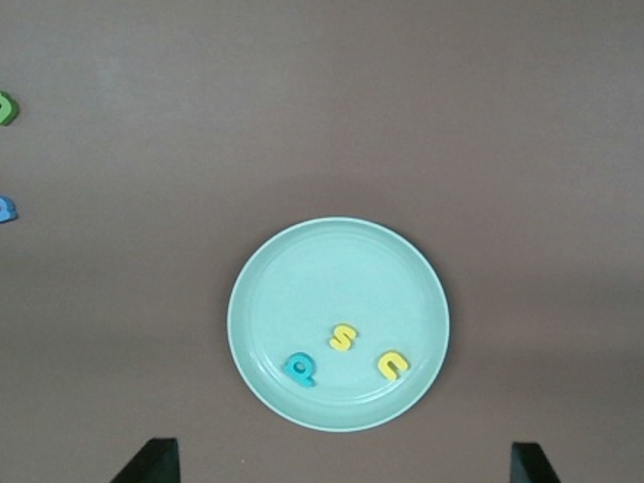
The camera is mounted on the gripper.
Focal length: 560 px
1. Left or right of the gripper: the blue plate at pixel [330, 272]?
left
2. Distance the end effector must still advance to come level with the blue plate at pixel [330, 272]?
approx. 14.0 inches
